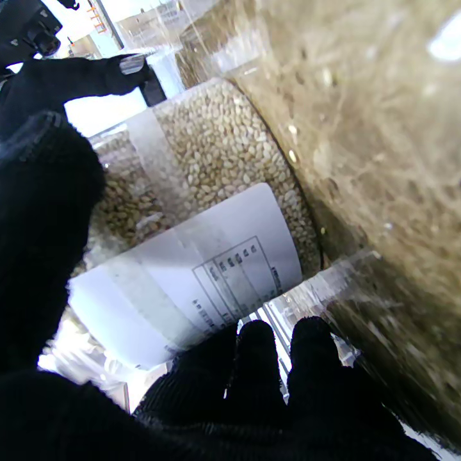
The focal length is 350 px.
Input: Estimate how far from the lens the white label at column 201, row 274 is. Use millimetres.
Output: Looks like 94 millimetres.
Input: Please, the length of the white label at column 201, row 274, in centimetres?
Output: My estimate is 6 centimetres.
